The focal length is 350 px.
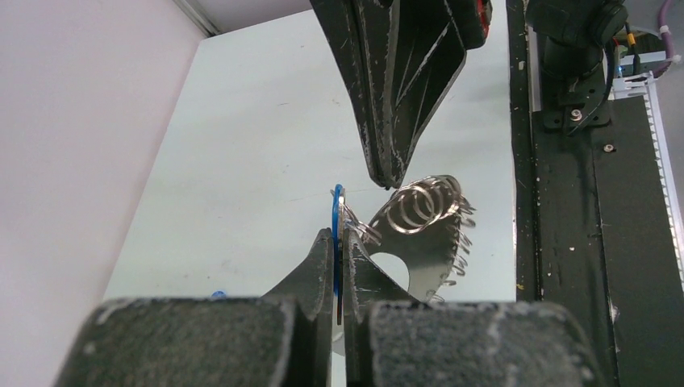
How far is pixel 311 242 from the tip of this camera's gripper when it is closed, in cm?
37.6

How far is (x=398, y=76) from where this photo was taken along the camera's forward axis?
152 mm

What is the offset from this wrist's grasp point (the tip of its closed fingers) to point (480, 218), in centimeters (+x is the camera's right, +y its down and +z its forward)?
(17.3, 1.2, 28.8)

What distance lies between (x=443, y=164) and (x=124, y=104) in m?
0.643

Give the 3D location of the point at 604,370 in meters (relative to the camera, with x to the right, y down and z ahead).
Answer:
(0.249, 0.169, 0.330)

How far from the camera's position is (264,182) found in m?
0.602

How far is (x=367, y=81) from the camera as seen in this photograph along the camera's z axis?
147 millimetres

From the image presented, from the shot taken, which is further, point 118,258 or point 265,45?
point 265,45

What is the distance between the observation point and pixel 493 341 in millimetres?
32

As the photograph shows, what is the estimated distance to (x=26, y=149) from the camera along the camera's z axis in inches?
21.88

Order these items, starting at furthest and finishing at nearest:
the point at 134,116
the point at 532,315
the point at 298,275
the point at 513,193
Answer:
the point at 134,116, the point at 513,193, the point at 298,275, the point at 532,315

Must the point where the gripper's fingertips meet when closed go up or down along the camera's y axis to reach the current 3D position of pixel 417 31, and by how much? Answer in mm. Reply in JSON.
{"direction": "up", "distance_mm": 95}

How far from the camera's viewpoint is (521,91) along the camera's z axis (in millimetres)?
486

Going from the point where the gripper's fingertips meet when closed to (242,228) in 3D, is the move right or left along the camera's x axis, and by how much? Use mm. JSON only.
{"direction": "left", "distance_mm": 169}

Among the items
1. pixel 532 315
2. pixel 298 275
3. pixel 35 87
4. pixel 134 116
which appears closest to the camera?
pixel 532 315

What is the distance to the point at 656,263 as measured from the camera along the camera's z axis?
344 millimetres

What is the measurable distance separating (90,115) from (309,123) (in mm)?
415

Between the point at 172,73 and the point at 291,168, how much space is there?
1.477 feet

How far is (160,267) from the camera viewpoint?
62.1cm

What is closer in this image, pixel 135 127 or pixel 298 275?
pixel 298 275

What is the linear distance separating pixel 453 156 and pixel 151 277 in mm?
555

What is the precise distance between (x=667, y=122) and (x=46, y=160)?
890mm

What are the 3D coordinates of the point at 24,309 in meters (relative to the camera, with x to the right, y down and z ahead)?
(-0.511, 0.184, 0.550)

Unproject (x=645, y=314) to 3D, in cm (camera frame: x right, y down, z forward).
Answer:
(29.1, 11.7, 33.3)

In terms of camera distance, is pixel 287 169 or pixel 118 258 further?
pixel 118 258

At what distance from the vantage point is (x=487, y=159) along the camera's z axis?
0.464 metres

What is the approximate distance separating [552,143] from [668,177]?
11.7 centimetres
